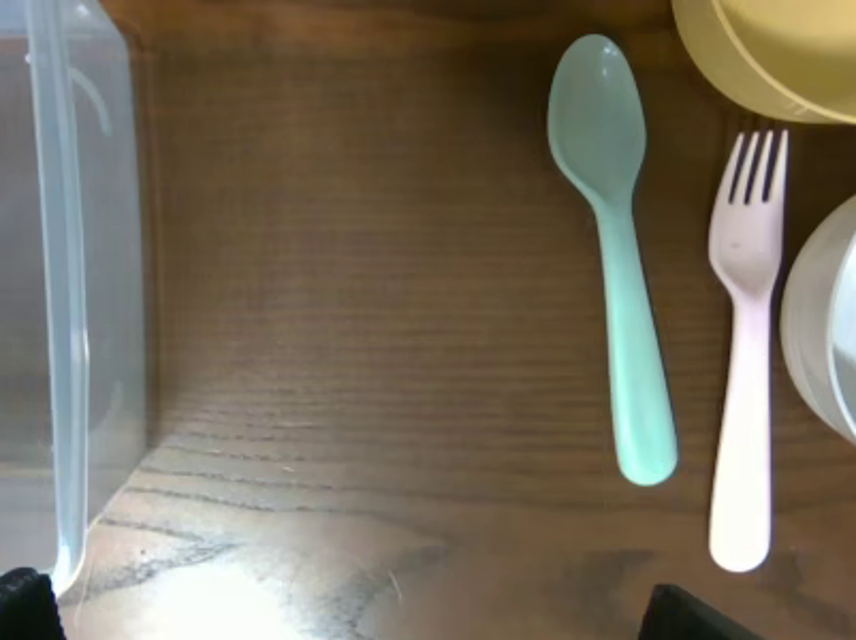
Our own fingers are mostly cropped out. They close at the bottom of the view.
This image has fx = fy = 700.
Which direction along each gripper axis, and how far, to get the fingertips on the mint-green spoon located at (594,97)?
3.4 inches right, 2.4 inches up and 7.3 inches forward from the fingertips.

What's the straight-line gap from fingertip to the fork located at (746,216)?
9.0 inches away.

